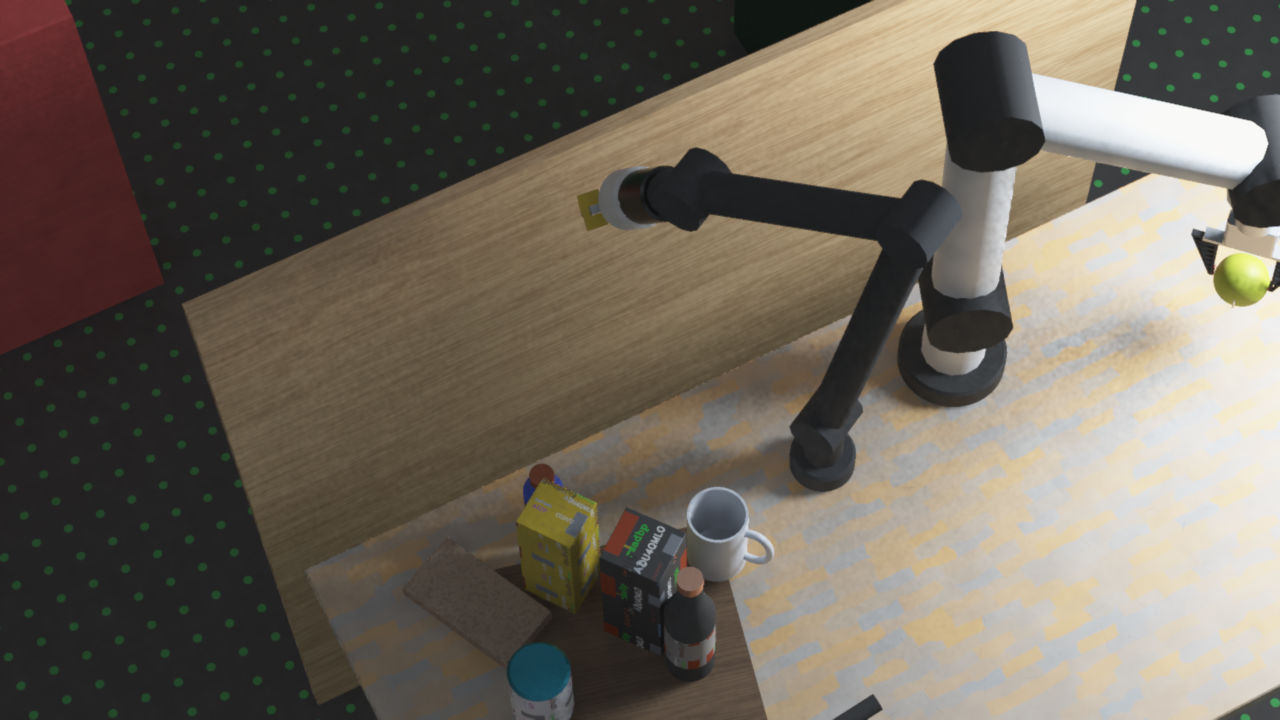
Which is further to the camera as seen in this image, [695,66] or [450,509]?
[695,66]

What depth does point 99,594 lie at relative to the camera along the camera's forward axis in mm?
4137

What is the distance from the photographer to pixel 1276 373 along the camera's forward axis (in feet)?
10.713

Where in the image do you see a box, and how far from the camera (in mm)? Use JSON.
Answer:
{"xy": [476, 602], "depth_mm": 3103}

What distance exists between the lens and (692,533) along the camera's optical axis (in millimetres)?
3053

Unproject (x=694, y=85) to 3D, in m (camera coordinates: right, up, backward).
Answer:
(0.066, 0.335, -3.132)

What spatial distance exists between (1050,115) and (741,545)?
659 mm

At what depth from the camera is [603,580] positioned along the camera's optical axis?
2971 mm

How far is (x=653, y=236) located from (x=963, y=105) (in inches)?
28.08

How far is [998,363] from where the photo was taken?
10.626ft

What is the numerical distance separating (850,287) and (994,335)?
658 millimetres

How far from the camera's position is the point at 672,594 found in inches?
118.14

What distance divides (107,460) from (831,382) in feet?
5.565

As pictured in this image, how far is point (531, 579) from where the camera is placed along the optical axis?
3094 millimetres

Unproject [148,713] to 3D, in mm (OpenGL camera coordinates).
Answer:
(-772, -555, -4035)

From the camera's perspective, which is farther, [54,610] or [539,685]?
[54,610]

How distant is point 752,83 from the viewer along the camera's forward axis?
3170 mm
